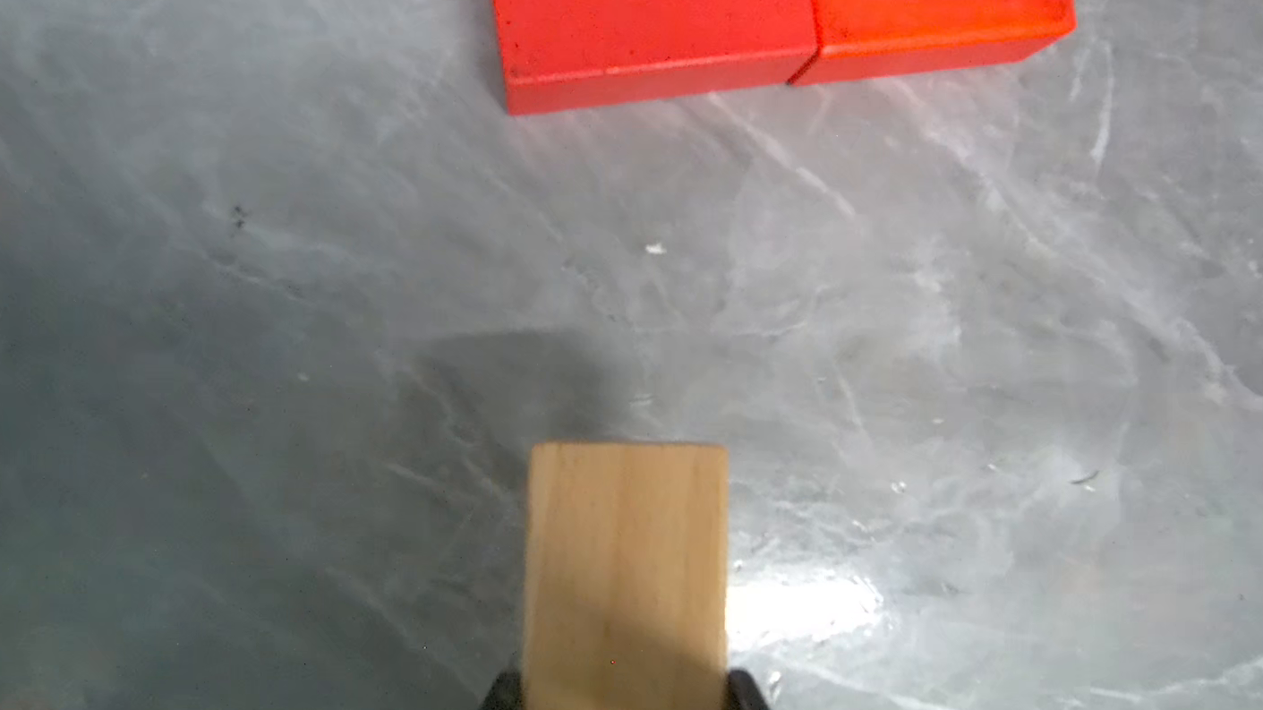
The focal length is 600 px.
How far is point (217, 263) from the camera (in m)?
0.11
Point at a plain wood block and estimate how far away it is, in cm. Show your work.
Pixel: (639, 578)
Edge pixels: (522, 668), (725, 669)
Size in pixels = √((725 − 522)² + (669 − 668)²) = 203 px
True size ≈ 2.7 cm
Depth = focal length × true size / size in pixels = 600 × 2.7 / 203 = 8.0 cm
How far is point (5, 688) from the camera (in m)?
0.10
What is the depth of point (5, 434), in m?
0.10
